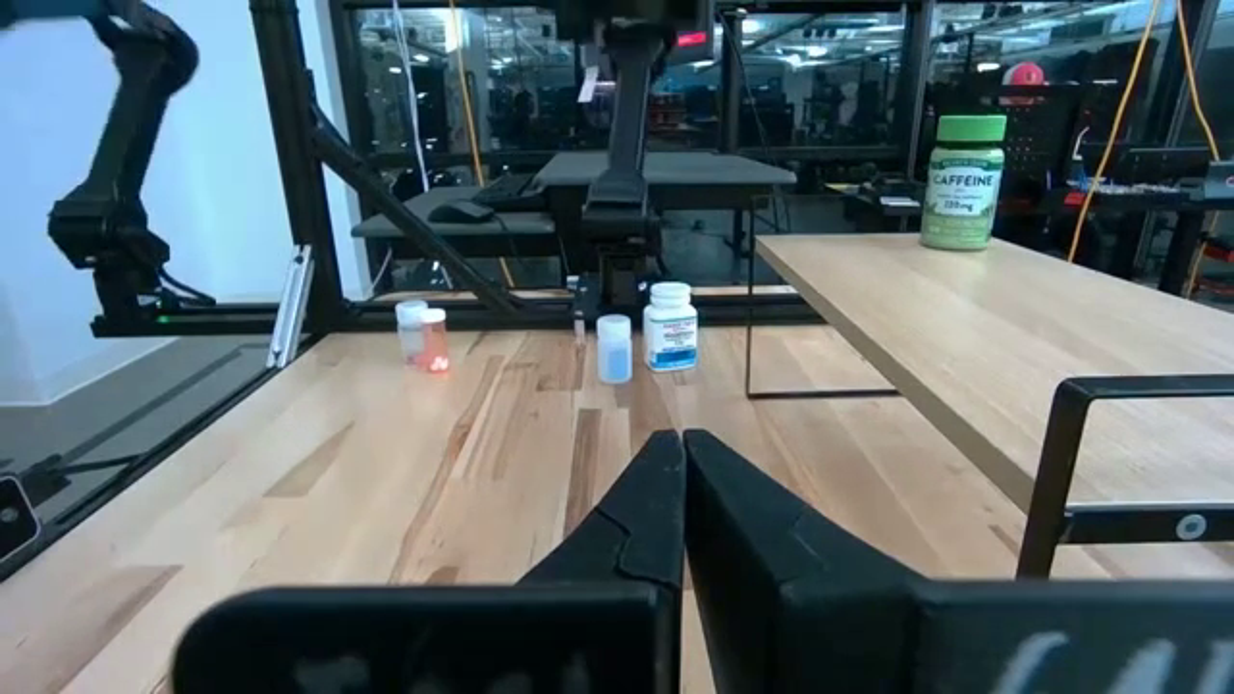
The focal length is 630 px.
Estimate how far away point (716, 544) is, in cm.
7.9
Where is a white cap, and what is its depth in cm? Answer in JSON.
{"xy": [610, 324], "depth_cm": 58.7}
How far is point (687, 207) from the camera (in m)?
1.08
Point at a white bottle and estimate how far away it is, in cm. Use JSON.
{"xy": [670, 317], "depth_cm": 60.4}
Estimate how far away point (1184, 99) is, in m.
2.60
